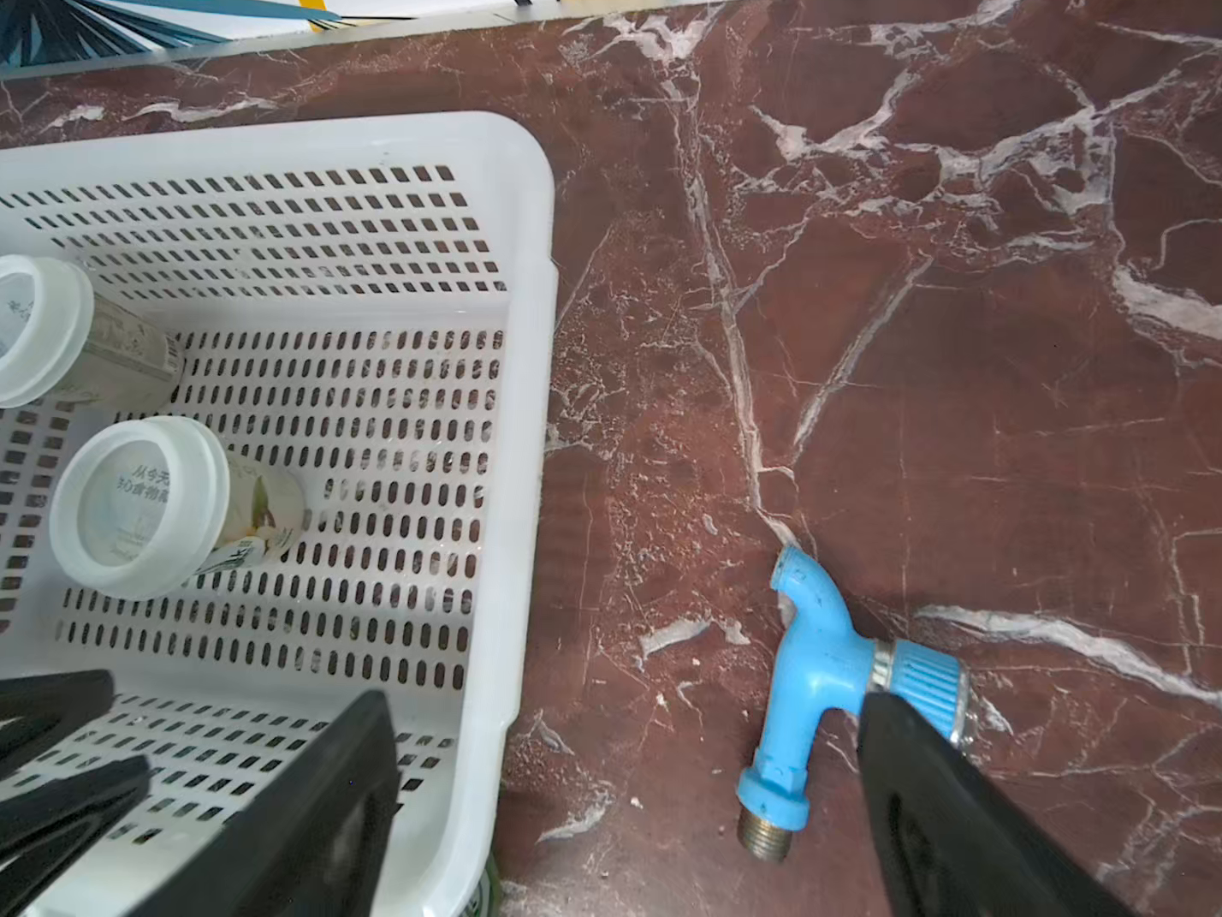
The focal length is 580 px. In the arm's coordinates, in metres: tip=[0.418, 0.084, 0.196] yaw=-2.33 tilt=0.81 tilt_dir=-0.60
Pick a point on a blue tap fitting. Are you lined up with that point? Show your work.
Blue tap fitting: at (809, 670)
Going straight down, the gripper lands at: (691, 649)
Offset right in the image: about 0.049 m
Offset up in the image: about -0.005 m
Image right, in the arm's axes = (cos(yaw), sin(yaw)) = (cos(-2.33), sin(-2.33)) = (-0.688, -0.725)
Image up, in the arm's axes = (-sin(yaw), cos(yaw)) = (0.725, -0.688)
Move = offset right * image right + offset up * image up = 0.049 * (-0.688, -0.725) + (-0.005) * (0.725, -0.688) = (-0.037, -0.032) m
Target = tip + move = (0.418, 0.084) + (-0.037, -0.032) = (0.381, 0.052) m
Length of the move = sqrt((-0.037)^2 + (-0.032)^2) = 0.049 m
Lined up (within 0.02 m)? 0.049 >= 0.02, so no
